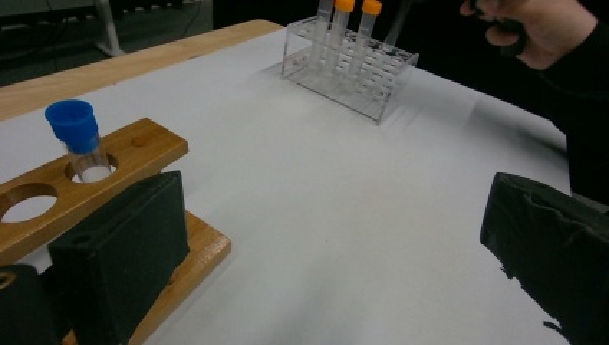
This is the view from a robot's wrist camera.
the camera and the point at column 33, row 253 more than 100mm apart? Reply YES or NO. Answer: YES
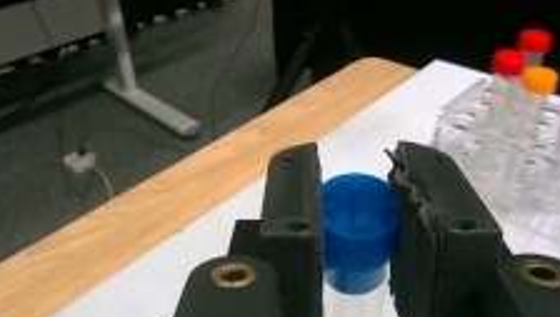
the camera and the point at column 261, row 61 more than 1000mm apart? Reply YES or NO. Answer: YES
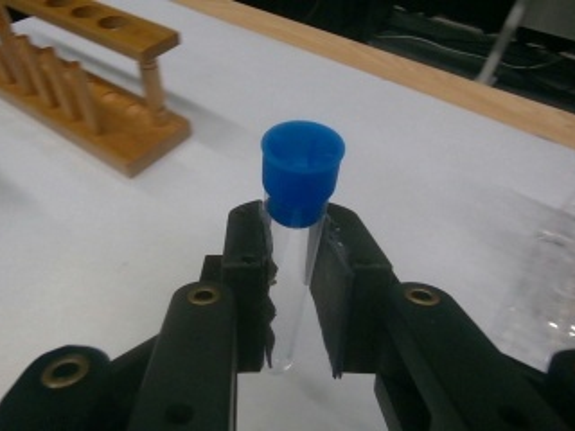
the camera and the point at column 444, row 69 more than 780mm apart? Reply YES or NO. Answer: YES
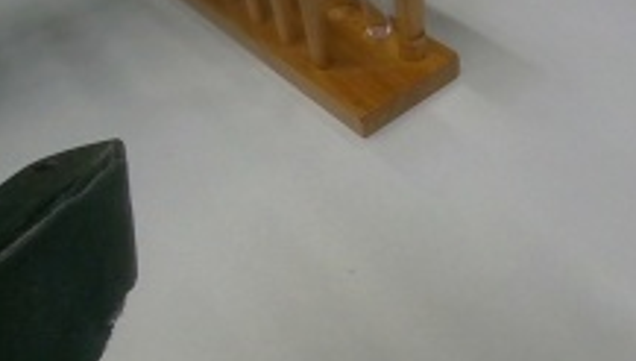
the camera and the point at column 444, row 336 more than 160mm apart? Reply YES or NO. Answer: YES
